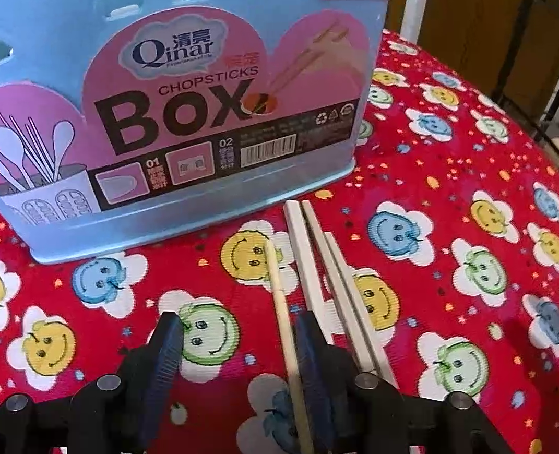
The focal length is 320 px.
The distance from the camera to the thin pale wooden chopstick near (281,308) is 12.9 cm.
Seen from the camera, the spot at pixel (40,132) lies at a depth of 8.2 cm.
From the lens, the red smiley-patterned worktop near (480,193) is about 18.1 cm away.
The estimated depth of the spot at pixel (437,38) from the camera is 93.9 cm.
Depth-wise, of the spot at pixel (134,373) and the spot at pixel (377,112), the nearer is the spot at pixel (134,373).
